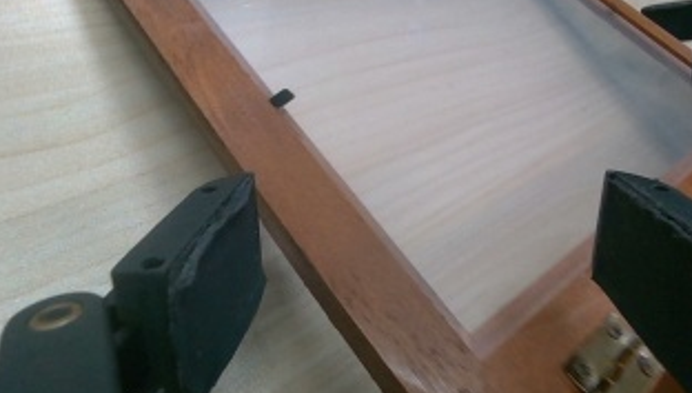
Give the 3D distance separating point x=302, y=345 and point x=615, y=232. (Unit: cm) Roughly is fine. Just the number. 8
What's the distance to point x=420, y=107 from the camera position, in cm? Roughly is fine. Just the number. 19
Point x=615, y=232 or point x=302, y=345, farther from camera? point x=302, y=345
